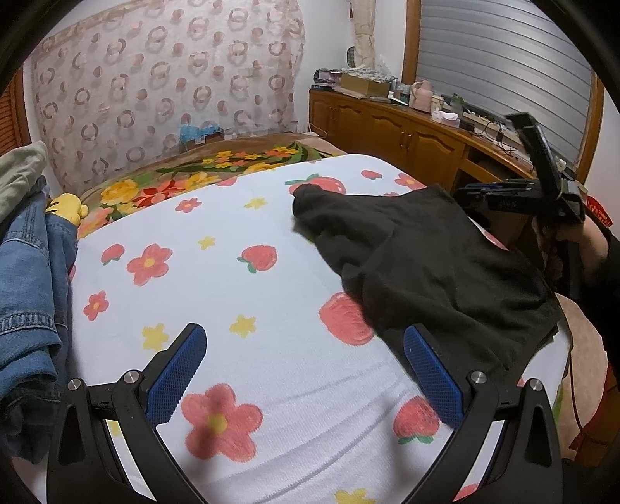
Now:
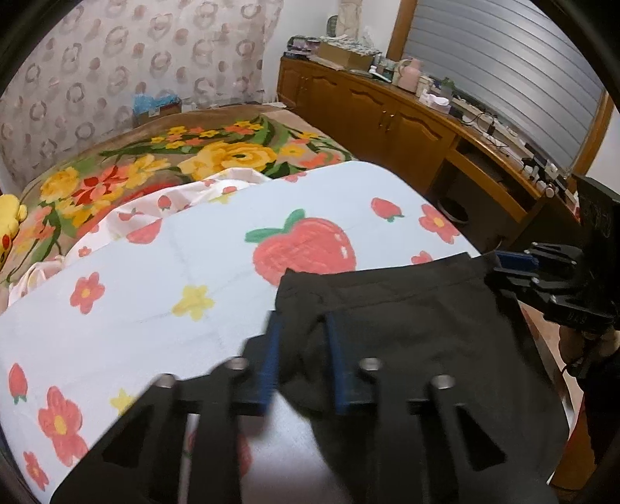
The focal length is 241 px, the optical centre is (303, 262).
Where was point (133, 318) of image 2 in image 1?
[219, 210]
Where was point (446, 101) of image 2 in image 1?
[456, 115]
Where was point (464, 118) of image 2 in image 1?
[475, 130]
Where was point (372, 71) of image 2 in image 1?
[390, 96]
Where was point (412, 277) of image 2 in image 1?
[380, 199]
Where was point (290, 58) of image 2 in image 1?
[318, 90]
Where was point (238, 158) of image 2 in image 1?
hidden
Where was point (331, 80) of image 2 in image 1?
[355, 109]
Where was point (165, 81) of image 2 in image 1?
[207, 114]
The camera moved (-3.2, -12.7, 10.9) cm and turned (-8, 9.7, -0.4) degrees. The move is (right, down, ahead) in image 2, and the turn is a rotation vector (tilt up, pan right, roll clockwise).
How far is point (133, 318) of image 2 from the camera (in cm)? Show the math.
In image 1: (219, 210)
Lens distortion: too large to triangulate
Estimated depth ≈ 11.6 cm
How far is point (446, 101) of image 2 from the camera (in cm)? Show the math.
In image 1: (456, 115)
Lens distortion: too large to triangulate
Estimated depth ≈ 82.5 cm
